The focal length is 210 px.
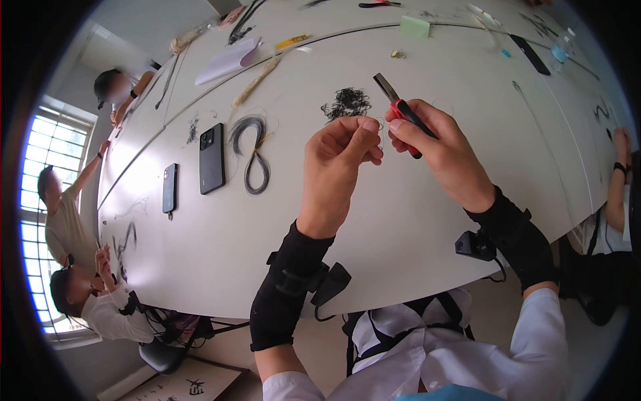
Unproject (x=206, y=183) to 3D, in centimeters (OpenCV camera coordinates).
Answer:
(-28.1, -6.2, 38.6)

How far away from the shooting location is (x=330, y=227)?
21.5 cm

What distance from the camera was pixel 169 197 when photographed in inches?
16.30

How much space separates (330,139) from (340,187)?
6.1 cm

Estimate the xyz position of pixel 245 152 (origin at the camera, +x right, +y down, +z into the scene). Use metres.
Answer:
(-0.181, -0.120, 0.380)

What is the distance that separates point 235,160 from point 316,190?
28.0 centimetres

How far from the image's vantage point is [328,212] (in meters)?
0.20

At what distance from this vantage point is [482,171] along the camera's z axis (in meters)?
0.17

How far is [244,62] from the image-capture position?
0.39 metres

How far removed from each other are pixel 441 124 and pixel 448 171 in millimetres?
54

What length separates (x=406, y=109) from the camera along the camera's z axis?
183mm

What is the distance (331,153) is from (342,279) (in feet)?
0.50

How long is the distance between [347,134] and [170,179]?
500 mm

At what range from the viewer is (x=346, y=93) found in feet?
1.14

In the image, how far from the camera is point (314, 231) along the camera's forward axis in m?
0.21

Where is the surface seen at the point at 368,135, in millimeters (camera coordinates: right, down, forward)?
(36, -78, 199)

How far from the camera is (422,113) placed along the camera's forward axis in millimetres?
192
